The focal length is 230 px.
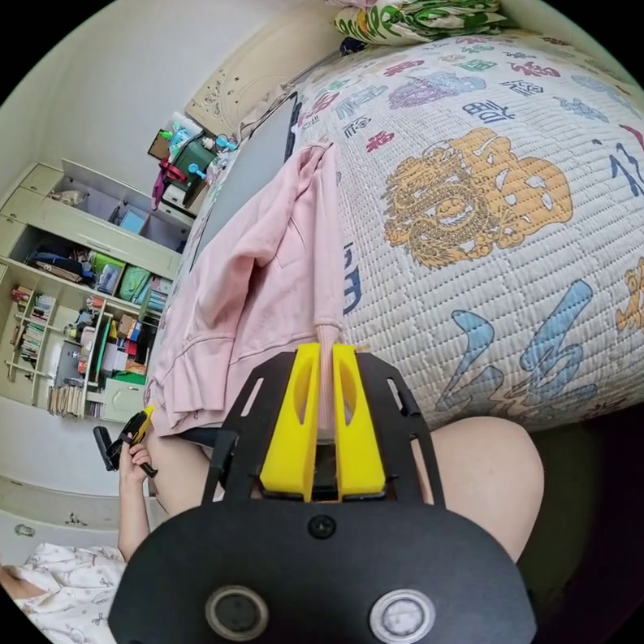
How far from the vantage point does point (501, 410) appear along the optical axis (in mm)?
217

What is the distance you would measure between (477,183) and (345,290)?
0.243 meters

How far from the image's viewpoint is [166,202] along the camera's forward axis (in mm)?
2776

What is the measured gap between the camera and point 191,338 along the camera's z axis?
1.565ft

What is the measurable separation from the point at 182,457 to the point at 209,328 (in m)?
0.534

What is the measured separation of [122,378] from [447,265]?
14.202 ft

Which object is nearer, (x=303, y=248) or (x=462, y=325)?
(x=462, y=325)

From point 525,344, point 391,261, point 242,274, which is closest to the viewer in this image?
point 525,344

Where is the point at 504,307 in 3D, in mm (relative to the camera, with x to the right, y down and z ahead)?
(182, -21, 190)

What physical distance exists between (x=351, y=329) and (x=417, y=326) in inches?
3.39

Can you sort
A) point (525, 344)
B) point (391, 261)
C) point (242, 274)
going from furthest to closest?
1. point (242, 274)
2. point (391, 261)
3. point (525, 344)

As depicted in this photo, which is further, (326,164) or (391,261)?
(326,164)

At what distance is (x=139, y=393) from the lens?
110.94 inches

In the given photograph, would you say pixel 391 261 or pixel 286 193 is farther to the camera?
pixel 286 193

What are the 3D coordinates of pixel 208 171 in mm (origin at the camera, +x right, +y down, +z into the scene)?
(-1344, -1842, 2306)

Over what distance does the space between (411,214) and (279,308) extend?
0.798 ft

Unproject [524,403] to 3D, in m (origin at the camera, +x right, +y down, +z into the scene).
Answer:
(0.233, 0.083, 0.191)

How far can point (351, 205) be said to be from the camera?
382 mm

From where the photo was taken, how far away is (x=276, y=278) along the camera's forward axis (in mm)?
388

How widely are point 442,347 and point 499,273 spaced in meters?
0.102

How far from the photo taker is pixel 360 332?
288mm

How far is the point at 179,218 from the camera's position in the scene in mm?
3011

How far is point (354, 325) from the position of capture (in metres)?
0.295
